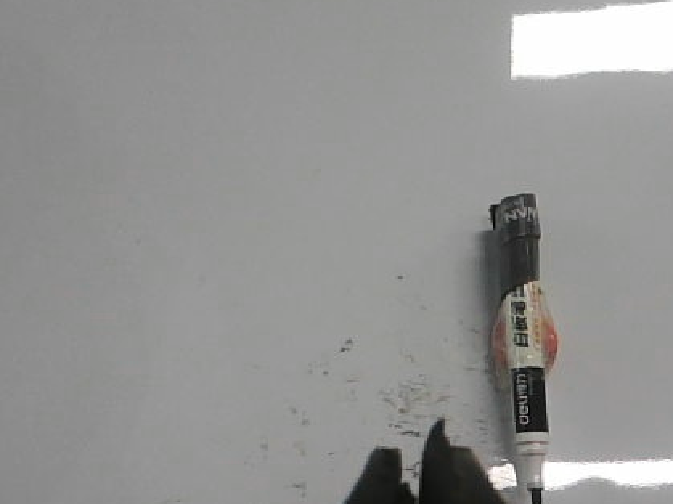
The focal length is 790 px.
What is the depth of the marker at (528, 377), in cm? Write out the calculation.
Actual size ≈ 12.9 cm
Endpoints: (507, 198), (542, 485)
Apparent size = √((542 - 507)² + (485 - 198)²) = 289 px
Distance = focal length × actual size / apparent size = 790 × 12.9 / 289 = 35.3 cm
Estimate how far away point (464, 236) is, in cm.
37.8
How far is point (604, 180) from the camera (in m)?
0.385
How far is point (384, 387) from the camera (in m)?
0.360
